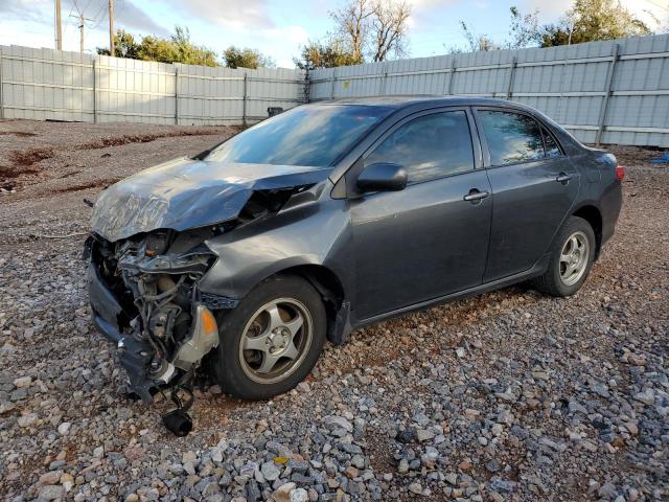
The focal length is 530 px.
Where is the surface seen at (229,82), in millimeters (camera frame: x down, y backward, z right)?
(-7689, -24297, -4785)

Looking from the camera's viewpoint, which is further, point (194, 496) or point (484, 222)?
point (484, 222)

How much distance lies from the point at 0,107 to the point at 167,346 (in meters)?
22.1

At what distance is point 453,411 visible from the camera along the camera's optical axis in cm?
311

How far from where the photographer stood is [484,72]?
17.3 metres

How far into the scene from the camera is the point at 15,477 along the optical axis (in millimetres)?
2514

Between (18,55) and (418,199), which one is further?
(18,55)

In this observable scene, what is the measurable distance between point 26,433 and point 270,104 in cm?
2361

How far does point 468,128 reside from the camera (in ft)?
13.1

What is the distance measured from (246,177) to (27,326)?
2212 mm

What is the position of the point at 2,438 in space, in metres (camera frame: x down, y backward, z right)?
(0.98, -2.79, -1.73)

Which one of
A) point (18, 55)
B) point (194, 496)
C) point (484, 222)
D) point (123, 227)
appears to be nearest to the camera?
point (194, 496)

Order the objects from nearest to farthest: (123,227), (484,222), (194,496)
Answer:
(194,496) → (123,227) → (484,222)

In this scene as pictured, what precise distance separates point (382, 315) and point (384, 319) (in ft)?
0.14

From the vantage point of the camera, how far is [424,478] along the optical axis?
2.56 m

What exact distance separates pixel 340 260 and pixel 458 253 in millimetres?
1041

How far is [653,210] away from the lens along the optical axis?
28.2 feet

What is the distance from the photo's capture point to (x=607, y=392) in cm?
330

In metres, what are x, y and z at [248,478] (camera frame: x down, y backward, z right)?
(1.07, -2.52, -0.41)

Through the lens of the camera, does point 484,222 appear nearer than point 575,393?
No

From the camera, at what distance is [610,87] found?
46.4 ft

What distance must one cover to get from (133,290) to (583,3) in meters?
33.5

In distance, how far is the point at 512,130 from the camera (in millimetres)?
4352
